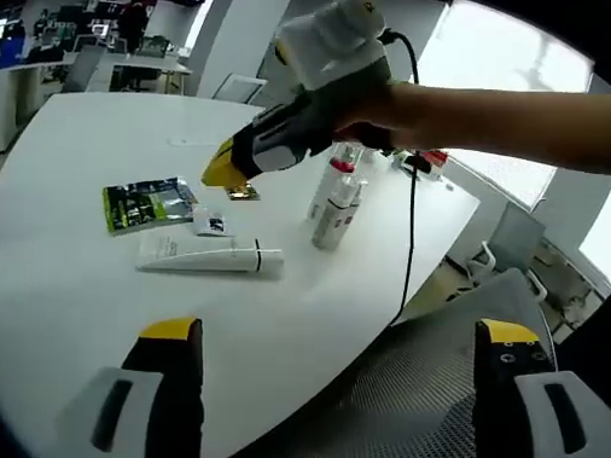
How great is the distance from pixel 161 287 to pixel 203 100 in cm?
105.6

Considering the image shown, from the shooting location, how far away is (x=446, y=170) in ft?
7.206

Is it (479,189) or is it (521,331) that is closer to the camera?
(521,331)

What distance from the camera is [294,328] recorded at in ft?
0.911

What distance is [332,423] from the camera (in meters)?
0.191

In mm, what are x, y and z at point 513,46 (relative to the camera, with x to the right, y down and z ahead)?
(2030, -1822, 1399)

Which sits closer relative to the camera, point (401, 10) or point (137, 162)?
point (137, 162)

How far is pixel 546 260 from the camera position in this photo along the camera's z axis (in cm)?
143.0

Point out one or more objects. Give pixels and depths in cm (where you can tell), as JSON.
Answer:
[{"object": "green sachet", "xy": [146, 204], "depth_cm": 33.8}, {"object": "white table", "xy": [57, 150]}, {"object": "small white sachet", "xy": [211, 221], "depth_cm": 37.8}, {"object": "black cable", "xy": [411, 221]}, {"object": "mesh chair", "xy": [419, 404]}, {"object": "gold packet", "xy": [245, 193], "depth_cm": 48.0}]

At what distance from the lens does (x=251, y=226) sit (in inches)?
16.10

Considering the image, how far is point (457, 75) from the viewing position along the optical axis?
1.922 metres

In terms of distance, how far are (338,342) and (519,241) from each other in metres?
1.761

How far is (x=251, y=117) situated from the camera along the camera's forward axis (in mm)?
1017

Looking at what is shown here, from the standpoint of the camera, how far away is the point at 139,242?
0.937ft

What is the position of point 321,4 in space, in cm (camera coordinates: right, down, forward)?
(10.5, -322.3, 263.6)

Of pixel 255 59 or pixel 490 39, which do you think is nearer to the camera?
pixel 490 39

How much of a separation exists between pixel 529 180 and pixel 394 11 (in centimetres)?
247.8

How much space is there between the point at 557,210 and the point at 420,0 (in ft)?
9.097
